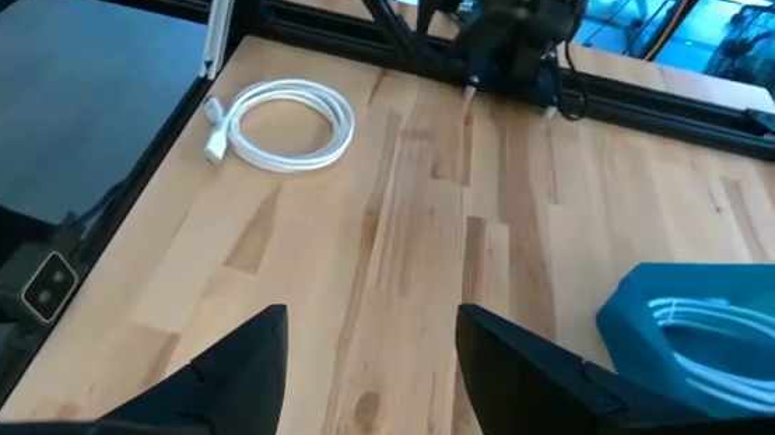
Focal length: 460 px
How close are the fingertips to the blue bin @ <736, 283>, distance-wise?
about 436 millimetres
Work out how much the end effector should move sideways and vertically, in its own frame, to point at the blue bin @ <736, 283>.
right by 334 millimetres, down by 112 millimetres
